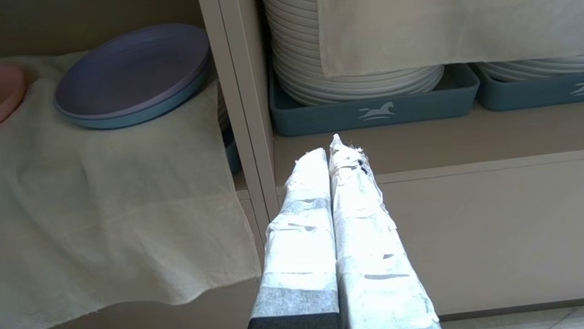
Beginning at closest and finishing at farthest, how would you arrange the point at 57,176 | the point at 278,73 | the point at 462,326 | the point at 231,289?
the point at 57,176 < the point at 278,73 < the point at 231,289 < the point at 462,326

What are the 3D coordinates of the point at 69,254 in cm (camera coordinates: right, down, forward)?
(-25.6, 10.3, 45.4)

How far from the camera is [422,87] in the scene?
468mm

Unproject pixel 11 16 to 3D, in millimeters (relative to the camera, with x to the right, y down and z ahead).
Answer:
(-431, -226, 617)

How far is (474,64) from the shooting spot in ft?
1.563

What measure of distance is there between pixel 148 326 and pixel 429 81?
54.6 centimetres

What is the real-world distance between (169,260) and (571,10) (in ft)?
1.678

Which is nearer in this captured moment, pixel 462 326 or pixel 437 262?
pixel 437 262

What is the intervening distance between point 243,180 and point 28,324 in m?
0.329

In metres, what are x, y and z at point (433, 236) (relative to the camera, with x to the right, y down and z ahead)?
(0.180, 0.091, 0.496)

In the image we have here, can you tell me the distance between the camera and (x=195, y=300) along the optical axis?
578mm

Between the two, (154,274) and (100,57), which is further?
(100,57)

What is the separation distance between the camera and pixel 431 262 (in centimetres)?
53.1

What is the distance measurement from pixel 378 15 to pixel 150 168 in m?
0.288

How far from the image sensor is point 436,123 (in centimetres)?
48.1

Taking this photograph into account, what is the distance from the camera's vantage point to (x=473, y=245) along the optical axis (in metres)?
0.514

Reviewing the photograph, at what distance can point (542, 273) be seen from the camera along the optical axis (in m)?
0.569

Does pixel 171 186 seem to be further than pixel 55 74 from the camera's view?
No

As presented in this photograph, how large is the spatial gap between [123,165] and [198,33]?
19.3 centimetres

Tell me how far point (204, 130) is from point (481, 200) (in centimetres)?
32.7

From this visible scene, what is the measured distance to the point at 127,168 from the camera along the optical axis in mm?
432

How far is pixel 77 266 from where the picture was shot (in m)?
0.461

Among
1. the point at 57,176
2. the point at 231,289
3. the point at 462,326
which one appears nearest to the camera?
the point at 57,176
